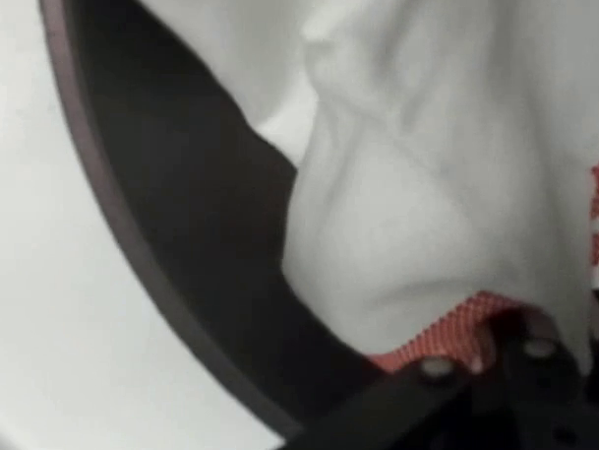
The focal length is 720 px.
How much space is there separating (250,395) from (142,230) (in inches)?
2.01

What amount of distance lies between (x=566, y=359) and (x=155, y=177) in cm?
11.0

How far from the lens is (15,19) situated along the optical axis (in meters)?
0.226

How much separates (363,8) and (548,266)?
0.209 ft

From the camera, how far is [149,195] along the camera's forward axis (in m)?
0.184

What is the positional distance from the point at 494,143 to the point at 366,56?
31 millimetres

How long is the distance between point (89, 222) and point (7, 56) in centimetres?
5.5

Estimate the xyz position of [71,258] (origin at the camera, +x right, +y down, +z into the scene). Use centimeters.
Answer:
(-7.4, 1.1, 25.3)

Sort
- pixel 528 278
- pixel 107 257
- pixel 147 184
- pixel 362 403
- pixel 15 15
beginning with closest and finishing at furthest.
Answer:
1. pixel 362 403
2. pixel 528 278
3. pixel 147 184
4. pixel 15 15
5. pixel 107 257

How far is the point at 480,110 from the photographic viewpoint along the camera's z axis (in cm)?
14.4

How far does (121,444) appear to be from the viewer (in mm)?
279

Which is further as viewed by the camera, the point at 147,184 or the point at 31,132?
the point at 31,132

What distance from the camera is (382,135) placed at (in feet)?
0.480

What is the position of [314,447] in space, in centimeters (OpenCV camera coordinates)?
(0.2, 3.1, 10.2)

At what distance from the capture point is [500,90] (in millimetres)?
146

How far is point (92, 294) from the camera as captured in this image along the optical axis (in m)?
0.258

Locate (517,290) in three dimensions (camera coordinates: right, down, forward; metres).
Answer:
(0.045, 0.014, 0.143)

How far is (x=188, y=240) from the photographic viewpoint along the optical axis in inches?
7.47

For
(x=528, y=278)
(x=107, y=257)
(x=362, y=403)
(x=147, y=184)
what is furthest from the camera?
(x=107, y=257)

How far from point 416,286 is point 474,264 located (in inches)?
0.51

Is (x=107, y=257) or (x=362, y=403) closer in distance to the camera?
(x=362, y=403)

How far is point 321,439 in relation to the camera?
4.10 inches

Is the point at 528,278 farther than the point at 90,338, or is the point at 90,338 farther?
the point at 90,338
